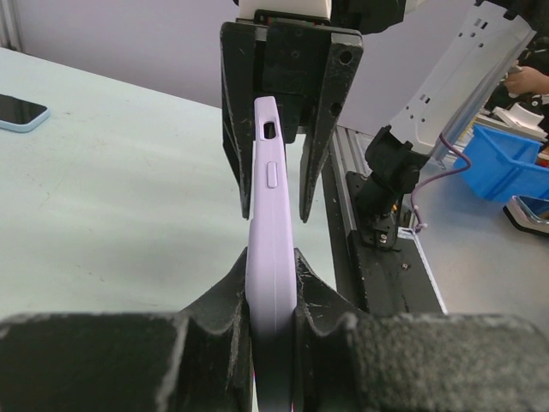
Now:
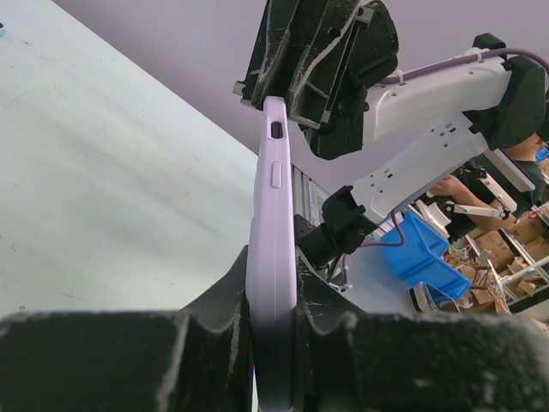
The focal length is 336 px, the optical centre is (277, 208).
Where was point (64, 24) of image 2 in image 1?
[91, 84]
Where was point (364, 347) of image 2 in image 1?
on the gripper
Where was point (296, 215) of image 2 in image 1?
[347, 172]
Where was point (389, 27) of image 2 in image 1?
out of view
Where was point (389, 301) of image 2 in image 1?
[479, 228]
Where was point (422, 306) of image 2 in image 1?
[522, 222]
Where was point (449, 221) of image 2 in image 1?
[540, 117]
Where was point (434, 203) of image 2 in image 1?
[516, 104]
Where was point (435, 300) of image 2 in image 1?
[536, 212]
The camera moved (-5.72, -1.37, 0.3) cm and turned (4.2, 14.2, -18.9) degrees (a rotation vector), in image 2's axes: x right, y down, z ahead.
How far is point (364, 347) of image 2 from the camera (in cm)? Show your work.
Match in image 1: it moves with the camera, so can't triangulate
Depth by eye ≈ 3.4 cm
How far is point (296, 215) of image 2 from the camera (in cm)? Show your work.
Match in image 1: (347, 172)
Lens distortion: small
Without the rotation = (347, 172) rotated by (-4.2, -14.2, 18.9) degrees = (268, 207)
Parallax in x = 268 - 296 = -28 px
Pixels from centre = 268 - 277 = -9 px
Depth = (focal length · move right - pixels from centre · move ahead) / parallax = (336 · (-5.72) - (-9) · 0.3) / (-28) = (-1921.92 - (-2.7)) / (-28) = -1919.22 / (-28) = 68.5 cm
